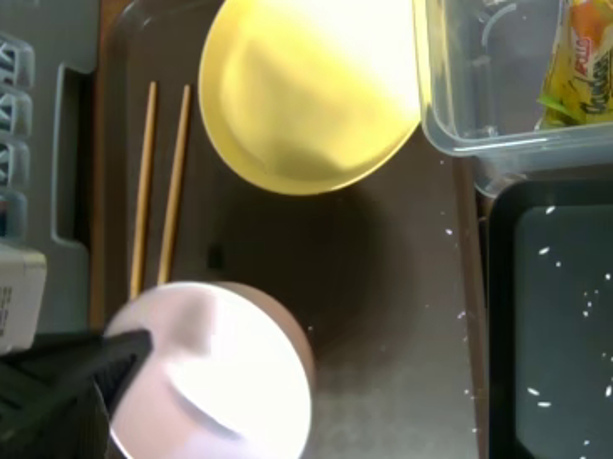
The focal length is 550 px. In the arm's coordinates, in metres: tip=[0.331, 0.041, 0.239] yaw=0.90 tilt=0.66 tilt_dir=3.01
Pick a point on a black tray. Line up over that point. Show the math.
Black tray: at (551, 342)
Spot straight below the gripper: (521, 342)
Gap right in the picture ≈ 0.016 m
Gap up in the picture ≈ 0.000 m
Picture right, in the arm's axes = (cos(yaw), sin(yaw)) = (cos(0.90), sin(0.90)) = (0.622, 0.783)
Picture up, in the arm's axes = (-sin(yaw), cos(yaw)) = (-0.783, 0.622)
Move = gap right × picture right + gap up × picture up = 0.016 × (0.622, 0.783) + 0.000 × (-0.783, 0.622) = (0.010, 0.013) m
New position = tip + move = (0.331, 0.041) + (0.010, 0.013) = (0.341, 0.054) m
Distance to move = √(0.010² + 0.013²) = 0.016 m
Lined up already (within 0.02 m)? 0.016 < 0.02, so yes
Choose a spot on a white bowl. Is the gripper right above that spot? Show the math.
White bowl: at (213, 412)
Spot straight below the gripper: (521, 342)
Gap right in the picture ≈ -0.167 m
Gap up in the picture ≈ -0.042 m
Picture right, in the arm's axes = (cos(yaw), sin(yaw)) = (cos(0.90), sin(0.90)) = (0.622, 0.783)
Picture up, in the arm's axes = (-sin(yaw), cos(yaw)) = (-0.783, 0.622)
Move = gap right × picture right + gap up × picture up = -0.167 × (0.622, 0.783) + (-0.042) × (-0.783, 0.622) = (-0.071, -0.157) m
New position = tip + move = (0.331, 0.041) + (-0.071, -0.157) = (0.260, -0.116) m
Distance to move = √((-0.071)² + (-0.157)²) = 0.172 m
Lined up (within 0.02 m)? 0.172 ≥ 0.02, so no
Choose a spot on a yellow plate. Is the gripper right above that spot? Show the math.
Yellow plate: at (310, 99)
Spot straight below the gripper: (521, 342)
Gap right in the picture ≈ -0.142 m
Gap up in the picture ≈ 0.166 m
Picture right, in the arm's axes = (cos(yaw), sin(yaw)) = (cos(0.90), sin(0.90)) = (0.622, 0.783)
Picture up, in the arm's axes = (-sin(yaw), cos(yaw)) = (-0.783, 0.622)
Move = gap right × picture right + gap up × picture up = -0.142 × (0.622, 0.783) + 0.166 × (-0.783, 0.622) = (-0.218, -0.008) m
New position = tip + move = (0.331, 0.041) + (-0.218, -0.008) = (0.113, 0.033) m
Distance to move = √((-0.218)² + (-0.008)²) = 0.218 m
Lined up (within 0.02 m)? 0.218 ≥ 0.02, so no
